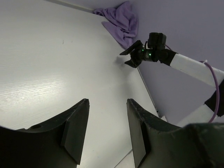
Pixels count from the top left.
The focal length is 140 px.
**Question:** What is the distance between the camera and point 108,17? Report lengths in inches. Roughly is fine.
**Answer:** About 32 in.

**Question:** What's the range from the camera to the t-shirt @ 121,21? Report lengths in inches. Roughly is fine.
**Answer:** I'd say 32 in.

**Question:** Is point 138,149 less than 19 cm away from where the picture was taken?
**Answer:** yes

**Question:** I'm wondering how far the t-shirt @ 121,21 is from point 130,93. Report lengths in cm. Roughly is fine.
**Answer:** About 44 cm.

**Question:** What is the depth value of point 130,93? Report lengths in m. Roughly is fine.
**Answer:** Depth: 0.72 m.

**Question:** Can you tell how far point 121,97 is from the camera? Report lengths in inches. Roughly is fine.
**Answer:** It's roughly 26 in from the lens.

